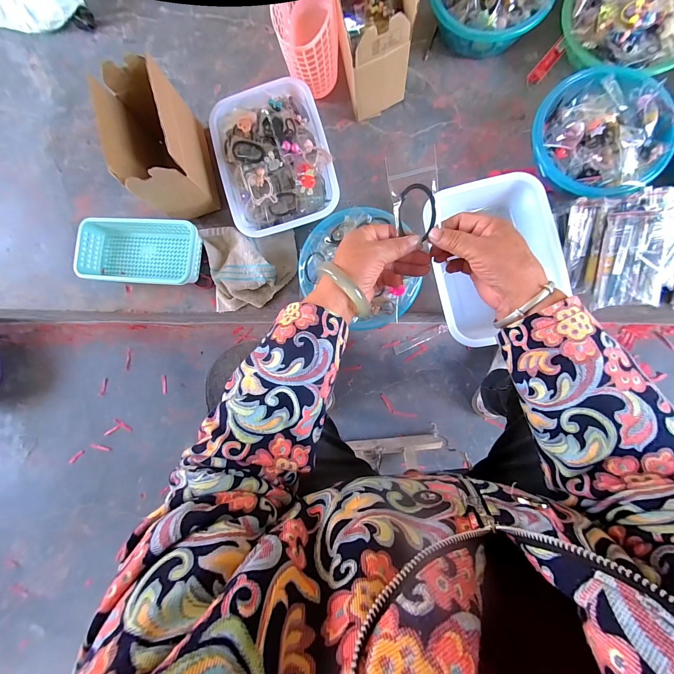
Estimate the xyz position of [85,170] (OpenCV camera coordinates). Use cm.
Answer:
(-57.6, -38.2, 71.3)

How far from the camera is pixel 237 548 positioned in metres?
0.20

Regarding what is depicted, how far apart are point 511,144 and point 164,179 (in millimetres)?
673

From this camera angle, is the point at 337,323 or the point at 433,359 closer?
the point at 337,323

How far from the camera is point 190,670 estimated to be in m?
0.13

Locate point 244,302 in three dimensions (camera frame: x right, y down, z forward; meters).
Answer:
(-0.195, -0.074, 0.660)

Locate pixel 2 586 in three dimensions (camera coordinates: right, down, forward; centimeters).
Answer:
(-96.3, 72.0, 89.5)

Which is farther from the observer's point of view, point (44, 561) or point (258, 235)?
point (44, 561)

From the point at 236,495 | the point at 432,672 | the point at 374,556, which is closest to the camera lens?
the point at 432,672

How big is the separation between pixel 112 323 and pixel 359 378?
717mm

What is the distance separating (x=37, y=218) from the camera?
0.73 metres

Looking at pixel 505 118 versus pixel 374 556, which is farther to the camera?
pixel 505 118

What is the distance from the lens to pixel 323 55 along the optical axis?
55.0 centimetres

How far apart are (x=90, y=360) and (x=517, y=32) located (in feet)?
4.17

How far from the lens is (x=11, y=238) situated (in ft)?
2.42

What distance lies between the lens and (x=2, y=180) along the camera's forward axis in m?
0.75

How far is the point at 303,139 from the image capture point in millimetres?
596

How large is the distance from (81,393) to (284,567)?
0.98 meters

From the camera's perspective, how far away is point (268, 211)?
1.944 ft

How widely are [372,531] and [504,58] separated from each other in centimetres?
88.4

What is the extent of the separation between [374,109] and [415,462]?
2.566 feet

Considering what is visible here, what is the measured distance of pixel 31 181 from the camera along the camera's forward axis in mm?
733

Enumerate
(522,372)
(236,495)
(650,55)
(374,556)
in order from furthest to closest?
(650,55) > (522,372) > (236,495) > (374,556)
